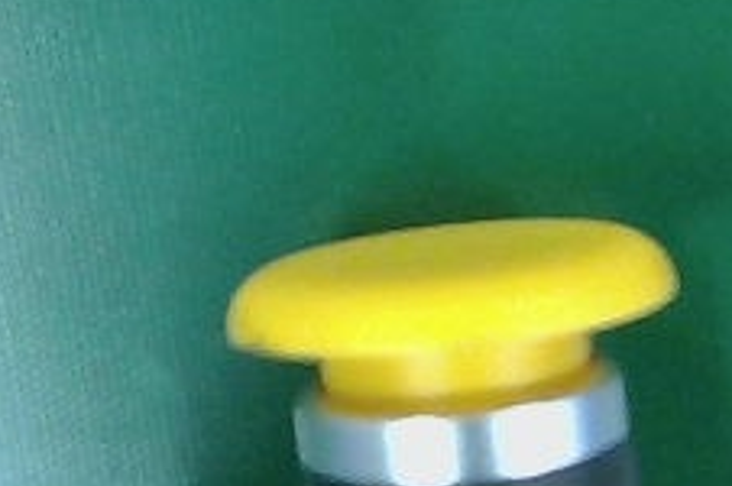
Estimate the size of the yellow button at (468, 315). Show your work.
True size ≈ 4.1 cm
Opposite edges: (231, 334), (667, 300)
Size in pixels = sqrt((667 - 231)^2 + (334 - 300)^2) = 437 px
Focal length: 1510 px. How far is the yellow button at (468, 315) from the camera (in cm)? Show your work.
Depth = focal length * true size / size in pixels = 1510 * 4.1 / 437 = 14.2 cm
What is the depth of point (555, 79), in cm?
15.4
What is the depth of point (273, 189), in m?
0.157
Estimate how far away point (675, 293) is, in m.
0.155
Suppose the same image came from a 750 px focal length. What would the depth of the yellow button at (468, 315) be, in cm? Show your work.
Depth = focal length * true size / size in pixels = 750 * 4.1 / 437 = 7.0 cm
